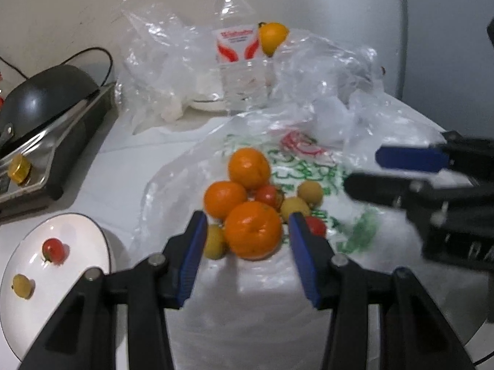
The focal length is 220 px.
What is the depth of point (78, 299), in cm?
5.0
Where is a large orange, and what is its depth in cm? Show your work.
Pixel: (252, 230)
Edges: (224, 230), (282, 230)
Size in pixels = 282 - 224 = 58 px
Actual size: about 4.2 cm
Distance from the camera = focal length * actual size / size in pixels = 220 * 4.2 / 58 = 15.9 cm
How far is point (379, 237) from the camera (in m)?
0.16
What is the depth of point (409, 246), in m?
0.14
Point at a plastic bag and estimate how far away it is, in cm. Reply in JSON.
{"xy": [248, 327], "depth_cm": 12.2}
